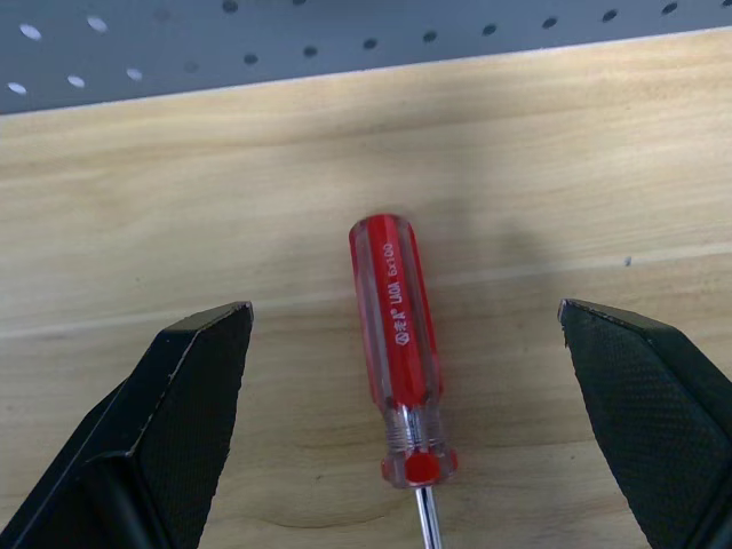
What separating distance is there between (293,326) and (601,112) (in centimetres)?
14.2

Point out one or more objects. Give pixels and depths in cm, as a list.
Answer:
- screwdriver (397, 344): 13.1 cm

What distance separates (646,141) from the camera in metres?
0.17

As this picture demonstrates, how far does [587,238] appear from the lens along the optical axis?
0.15 metres

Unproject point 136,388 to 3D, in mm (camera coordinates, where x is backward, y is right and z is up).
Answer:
(-64, -33, -16)

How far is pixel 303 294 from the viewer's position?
153mm

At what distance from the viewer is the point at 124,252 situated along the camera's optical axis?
16.5 cm

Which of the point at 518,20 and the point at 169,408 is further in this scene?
the point at 518,20

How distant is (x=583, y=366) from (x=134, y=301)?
0.14 metres

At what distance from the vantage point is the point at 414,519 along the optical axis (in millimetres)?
128

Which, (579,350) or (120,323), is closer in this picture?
(579,350)

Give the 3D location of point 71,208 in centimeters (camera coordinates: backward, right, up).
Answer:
(-17.3, -11.4, 2.7)

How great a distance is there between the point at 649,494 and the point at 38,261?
0.20m

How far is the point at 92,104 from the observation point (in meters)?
0.19

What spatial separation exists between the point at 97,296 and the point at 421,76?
0.15 meters

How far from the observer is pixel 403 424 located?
0.13 m

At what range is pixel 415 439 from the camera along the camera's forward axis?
12.4 cm

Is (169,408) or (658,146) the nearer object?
(169,408)
